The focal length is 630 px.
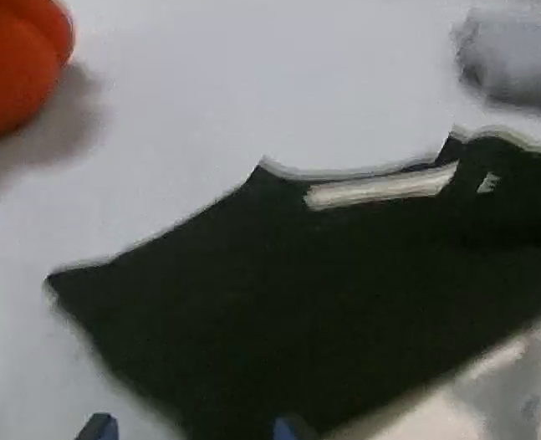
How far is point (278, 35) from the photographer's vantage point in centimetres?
69.6

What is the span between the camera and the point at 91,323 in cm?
25.9

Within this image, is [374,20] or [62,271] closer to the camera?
[62,271]

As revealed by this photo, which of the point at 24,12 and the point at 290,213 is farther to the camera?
the point at 24,12

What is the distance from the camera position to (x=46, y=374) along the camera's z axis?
237 mm

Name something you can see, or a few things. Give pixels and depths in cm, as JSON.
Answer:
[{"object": "white neck label", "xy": [377, 192], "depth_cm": 37.1}, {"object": "black garment", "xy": [335, 293], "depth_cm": 28.0}]

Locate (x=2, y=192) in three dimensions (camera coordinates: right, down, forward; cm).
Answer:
(-16.7, -1.9, 36.7)

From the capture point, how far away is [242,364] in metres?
0.24

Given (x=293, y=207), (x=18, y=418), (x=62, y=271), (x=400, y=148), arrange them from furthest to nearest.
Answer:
(x=400, y=148) → (x=293, y=207) → (x=62, y=271) → (x=18, y=418)

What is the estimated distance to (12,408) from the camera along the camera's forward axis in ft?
0.72

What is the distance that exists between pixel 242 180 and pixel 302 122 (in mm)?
105

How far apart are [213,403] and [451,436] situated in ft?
0.29

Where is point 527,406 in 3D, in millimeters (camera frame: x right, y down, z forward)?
(103, 71, 226)

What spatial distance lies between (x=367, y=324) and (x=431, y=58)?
45.4cm

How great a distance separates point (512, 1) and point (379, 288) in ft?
2.70

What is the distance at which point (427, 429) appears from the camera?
216 mm

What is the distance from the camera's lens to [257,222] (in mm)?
332

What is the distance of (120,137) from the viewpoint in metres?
0.44
